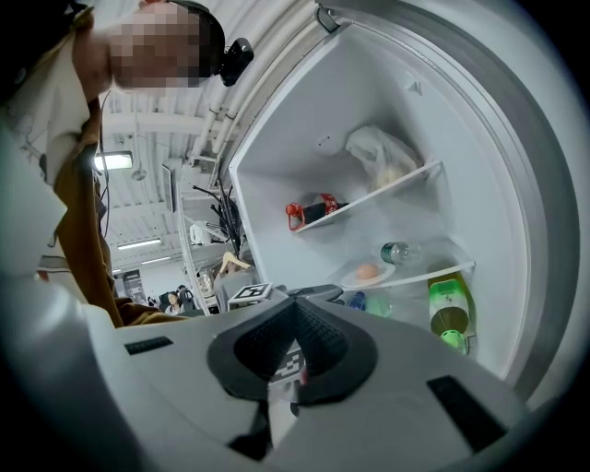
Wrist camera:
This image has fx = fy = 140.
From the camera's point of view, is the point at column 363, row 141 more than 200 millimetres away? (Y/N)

Y.

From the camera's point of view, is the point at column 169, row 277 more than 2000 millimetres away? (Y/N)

Y.

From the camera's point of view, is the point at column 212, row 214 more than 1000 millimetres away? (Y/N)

Y.

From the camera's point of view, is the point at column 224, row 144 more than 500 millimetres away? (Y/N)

Y.

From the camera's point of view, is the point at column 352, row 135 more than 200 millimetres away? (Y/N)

Y.

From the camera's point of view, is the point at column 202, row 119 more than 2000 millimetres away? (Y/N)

N.

